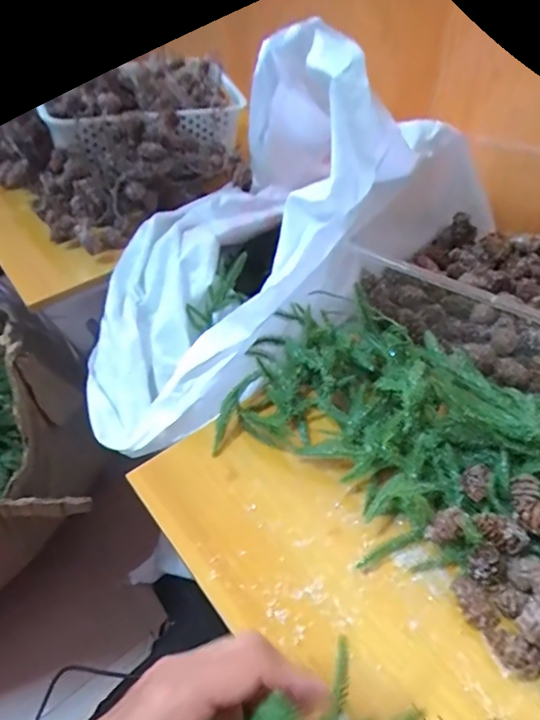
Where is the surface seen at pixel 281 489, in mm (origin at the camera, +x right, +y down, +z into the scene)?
(10, 117, 453)

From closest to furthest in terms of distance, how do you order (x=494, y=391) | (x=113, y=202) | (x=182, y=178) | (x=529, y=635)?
(x=529, y=635) < (x=494, y=391) < (x=113, y=202) < (x=182, y=178)

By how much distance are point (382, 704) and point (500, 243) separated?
20.31 inches

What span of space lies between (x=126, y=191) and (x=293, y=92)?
25.8cm

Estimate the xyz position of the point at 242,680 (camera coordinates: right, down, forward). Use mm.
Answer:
(-14, 159, 249)

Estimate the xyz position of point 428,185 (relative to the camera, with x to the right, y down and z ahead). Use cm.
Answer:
(20.1, -22.1, 63.4)

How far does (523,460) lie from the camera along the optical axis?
41.9cm

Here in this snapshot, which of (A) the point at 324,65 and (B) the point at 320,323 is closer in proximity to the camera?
(A) the point at 324,65

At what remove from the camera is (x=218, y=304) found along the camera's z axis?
0.605 meters

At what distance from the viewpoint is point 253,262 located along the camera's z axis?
2.023 ft

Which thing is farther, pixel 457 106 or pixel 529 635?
pixel 457 106

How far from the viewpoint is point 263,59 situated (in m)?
0.546

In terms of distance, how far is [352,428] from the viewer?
461mm

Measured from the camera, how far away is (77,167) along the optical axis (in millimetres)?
677

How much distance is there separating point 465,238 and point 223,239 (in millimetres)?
309

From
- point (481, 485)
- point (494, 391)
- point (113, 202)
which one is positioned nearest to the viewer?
point (481, 485)

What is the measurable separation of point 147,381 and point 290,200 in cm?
26.2

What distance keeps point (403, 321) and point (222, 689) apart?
0.361 meters

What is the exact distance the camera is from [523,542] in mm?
357

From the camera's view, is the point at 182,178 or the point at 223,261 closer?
the point at 223,261

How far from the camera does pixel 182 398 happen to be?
1.655 ft

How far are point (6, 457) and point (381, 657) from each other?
87.6 cm

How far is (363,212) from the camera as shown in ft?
1.570
